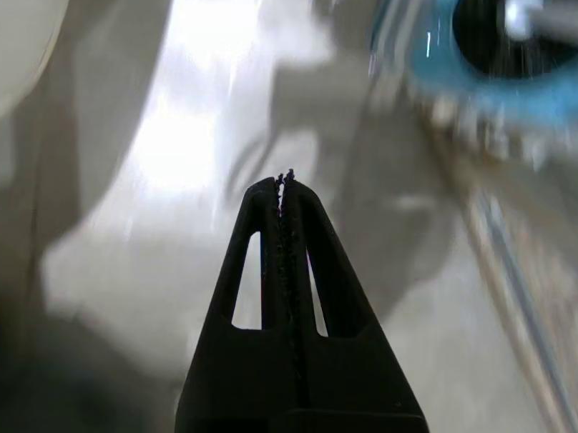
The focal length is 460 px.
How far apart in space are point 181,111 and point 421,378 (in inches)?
16.59

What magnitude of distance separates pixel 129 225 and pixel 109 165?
70 mm

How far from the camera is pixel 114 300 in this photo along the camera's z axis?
52.3cm

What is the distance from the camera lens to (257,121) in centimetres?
43.1

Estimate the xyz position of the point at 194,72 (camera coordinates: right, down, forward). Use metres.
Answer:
(-0.085, -0.130, 0.407)

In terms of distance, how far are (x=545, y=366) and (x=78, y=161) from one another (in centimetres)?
53.4

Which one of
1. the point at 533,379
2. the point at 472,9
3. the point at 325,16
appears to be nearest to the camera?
the point at 472,9

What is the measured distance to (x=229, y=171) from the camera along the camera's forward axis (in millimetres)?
453

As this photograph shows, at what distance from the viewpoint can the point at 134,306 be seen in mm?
527

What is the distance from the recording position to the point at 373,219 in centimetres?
48.2

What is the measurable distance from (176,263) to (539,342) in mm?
388

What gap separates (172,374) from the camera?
573 mm

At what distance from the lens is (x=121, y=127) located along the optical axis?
0.427 metres

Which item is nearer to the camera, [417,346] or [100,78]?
[100,78]

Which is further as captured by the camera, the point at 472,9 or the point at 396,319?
the point at 396,319

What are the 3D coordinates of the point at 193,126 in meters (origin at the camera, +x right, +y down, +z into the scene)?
(-0.091, -0.086, 0.429)

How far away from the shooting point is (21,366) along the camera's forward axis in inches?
21.57

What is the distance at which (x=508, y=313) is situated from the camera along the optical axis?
1.630 ft

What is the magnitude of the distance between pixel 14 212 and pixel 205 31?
11.22 inches

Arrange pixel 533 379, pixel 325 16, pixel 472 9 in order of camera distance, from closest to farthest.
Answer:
1. pixel 472 9
2. pixel 325 16
3. pixel 533 379

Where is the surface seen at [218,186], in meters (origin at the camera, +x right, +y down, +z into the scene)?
(-0.072, -0.030, 0.460)

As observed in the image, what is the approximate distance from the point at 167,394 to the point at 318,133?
39.4 cm
